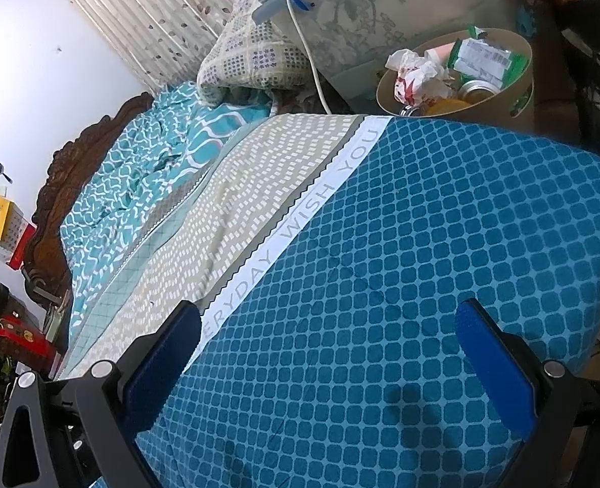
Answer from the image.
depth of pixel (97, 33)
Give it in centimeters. 172.2 centimeters
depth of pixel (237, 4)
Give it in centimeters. 70.1 centimeters
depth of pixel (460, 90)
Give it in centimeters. 30.1 centimeters
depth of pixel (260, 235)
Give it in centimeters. 33.3 centimeters
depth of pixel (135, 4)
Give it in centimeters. 135.2 centimeters
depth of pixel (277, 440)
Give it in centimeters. 18.3 centimeters
